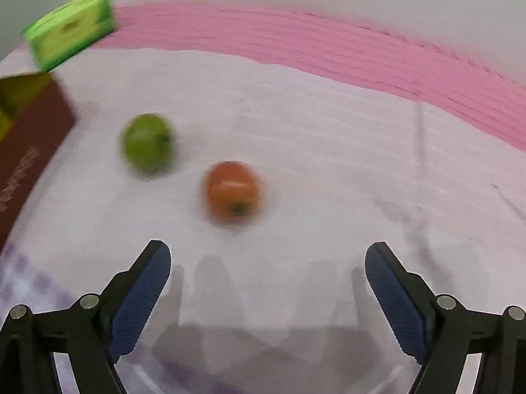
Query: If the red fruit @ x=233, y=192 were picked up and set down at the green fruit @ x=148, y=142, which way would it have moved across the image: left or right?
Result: left
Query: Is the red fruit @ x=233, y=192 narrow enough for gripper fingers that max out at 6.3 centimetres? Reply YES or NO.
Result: YES
